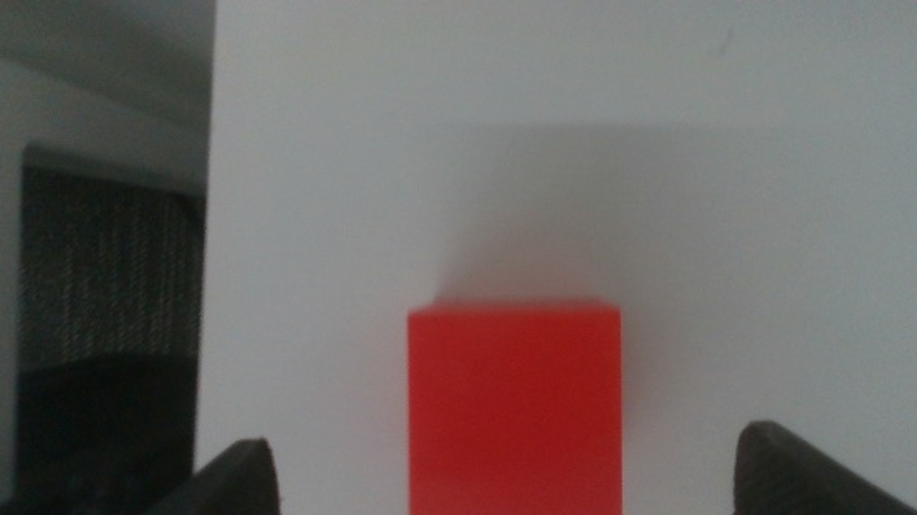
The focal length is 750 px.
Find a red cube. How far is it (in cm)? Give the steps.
Position in the image: (515, 416)
Opposite edges: (409, 416), (621, 416)
Span in the image = 621 - 409 = 212 px
True span ≈ 4.9 cm
Distance = focal length * true span / span in the image = 750 * 4.9 / 212 = 17.3 cm
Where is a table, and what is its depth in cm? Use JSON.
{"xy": [315, 298], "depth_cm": 23.4}
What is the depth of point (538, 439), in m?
0.173
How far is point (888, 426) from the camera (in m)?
0.222
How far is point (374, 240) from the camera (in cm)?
23.3
